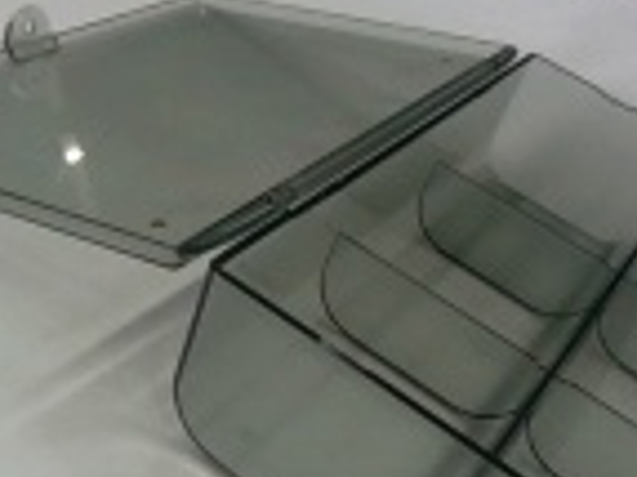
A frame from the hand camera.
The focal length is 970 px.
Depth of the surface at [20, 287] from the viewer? 22.1 centimetres
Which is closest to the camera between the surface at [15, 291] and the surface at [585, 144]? the surface at [15, 291]
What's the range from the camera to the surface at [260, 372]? 18.1 centimetres
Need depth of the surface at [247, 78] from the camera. 34.2 centimetres
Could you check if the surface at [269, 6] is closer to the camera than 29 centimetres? no
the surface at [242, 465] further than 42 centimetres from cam no
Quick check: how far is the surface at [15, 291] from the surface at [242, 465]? 6.9 centimetres
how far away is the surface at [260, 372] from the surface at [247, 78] 18.0 centimetres
